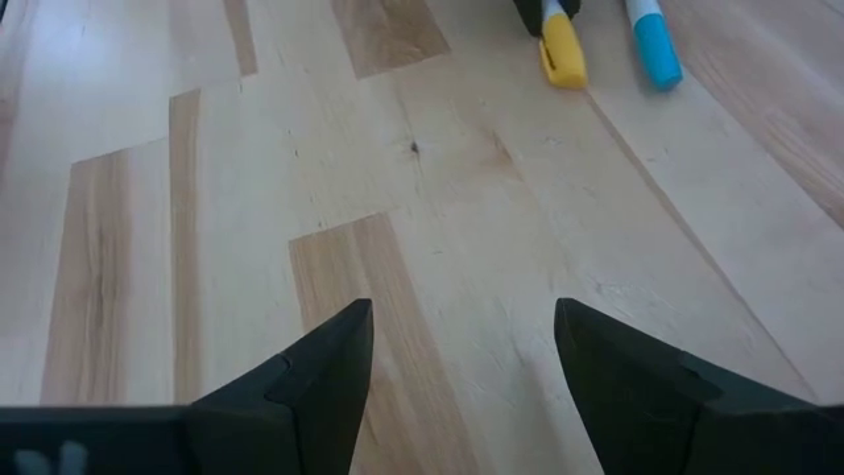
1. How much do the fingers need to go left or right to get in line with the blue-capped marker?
Right: 0.085 m.
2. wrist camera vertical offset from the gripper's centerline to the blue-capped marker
Up: 0.063 m.
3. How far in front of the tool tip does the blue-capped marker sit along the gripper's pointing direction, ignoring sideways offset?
0.090 m.
